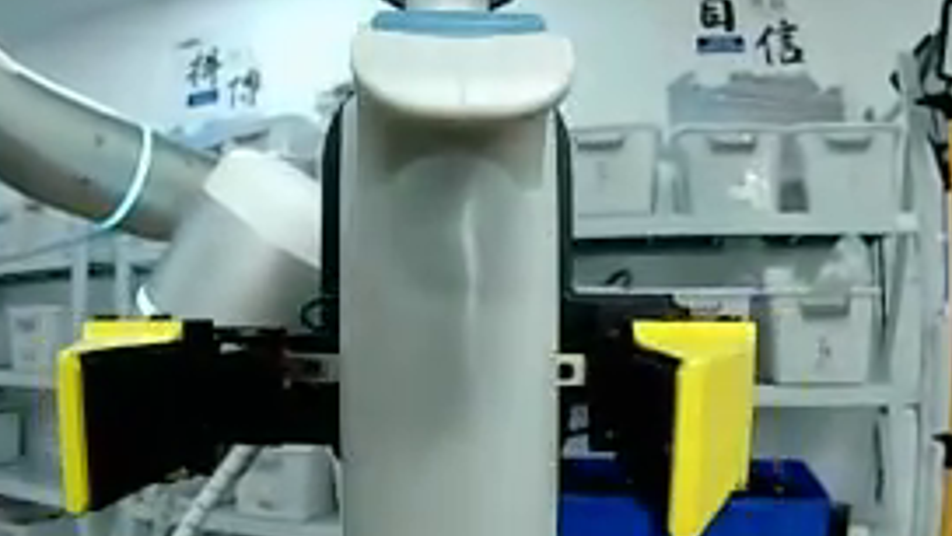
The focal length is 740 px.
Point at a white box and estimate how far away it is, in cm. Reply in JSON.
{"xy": [614, 159], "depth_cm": 177.7}
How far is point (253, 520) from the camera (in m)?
2.08
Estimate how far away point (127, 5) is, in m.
2.92
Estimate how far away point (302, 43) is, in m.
2.65
